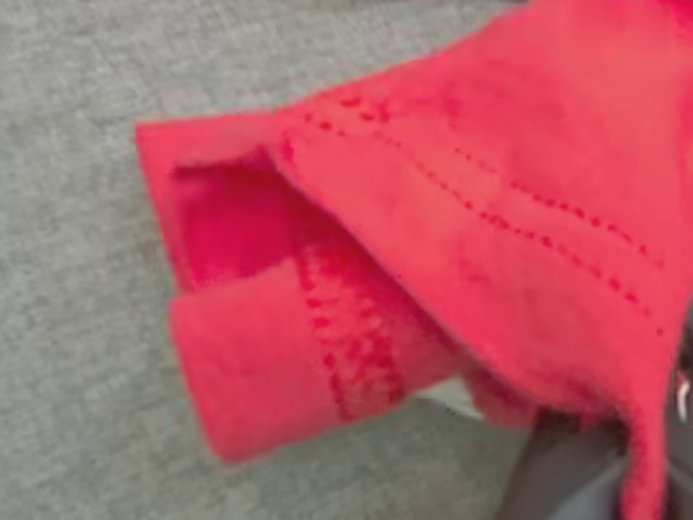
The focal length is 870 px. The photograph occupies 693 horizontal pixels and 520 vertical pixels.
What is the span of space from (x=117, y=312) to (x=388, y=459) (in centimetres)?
4.1

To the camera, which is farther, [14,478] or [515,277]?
[14,478]

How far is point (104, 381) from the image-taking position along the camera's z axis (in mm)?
125

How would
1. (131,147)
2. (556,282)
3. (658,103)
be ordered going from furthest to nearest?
(131,147) > (658,103) > (556,282)

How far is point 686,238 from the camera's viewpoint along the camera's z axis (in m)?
0.094

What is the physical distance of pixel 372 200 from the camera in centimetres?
10.4

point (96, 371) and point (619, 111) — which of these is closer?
point (619, 111)

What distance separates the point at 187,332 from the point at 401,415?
0.038m

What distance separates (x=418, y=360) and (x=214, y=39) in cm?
7.0

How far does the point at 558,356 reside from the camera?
3.44 inches

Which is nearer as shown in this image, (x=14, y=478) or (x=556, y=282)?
(x=556, y=282)

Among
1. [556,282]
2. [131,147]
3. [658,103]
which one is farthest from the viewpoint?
[131,147]

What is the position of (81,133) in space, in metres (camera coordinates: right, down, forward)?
(-0.036, -0.018, 0.137)

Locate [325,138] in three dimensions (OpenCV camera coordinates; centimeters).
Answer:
(-0.2, -1.5, 11.0)

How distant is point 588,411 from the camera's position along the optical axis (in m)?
0.086

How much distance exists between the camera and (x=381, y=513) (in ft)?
0.410

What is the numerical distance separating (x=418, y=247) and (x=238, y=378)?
25 mm

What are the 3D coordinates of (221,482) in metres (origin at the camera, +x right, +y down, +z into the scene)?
(-0.016, 0.029, 0.123)

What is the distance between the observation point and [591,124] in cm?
10.3

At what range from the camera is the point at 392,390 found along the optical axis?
10.4cm

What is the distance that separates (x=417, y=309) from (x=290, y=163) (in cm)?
2.4

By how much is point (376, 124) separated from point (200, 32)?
4.7 cm

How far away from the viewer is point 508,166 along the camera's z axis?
10.3cm
